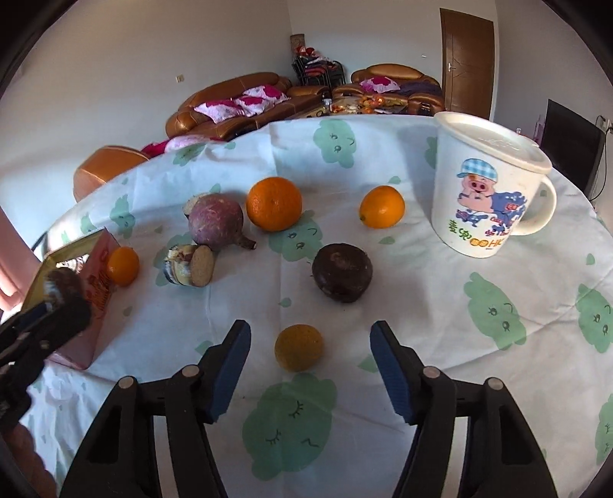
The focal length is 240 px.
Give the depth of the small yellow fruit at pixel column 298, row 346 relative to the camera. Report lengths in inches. 4.6in
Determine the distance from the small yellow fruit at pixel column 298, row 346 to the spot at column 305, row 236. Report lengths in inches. 4.1in
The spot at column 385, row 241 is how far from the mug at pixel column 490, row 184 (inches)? 3.8in
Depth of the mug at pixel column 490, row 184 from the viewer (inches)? 4.3in
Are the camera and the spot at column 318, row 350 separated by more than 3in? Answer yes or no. yes
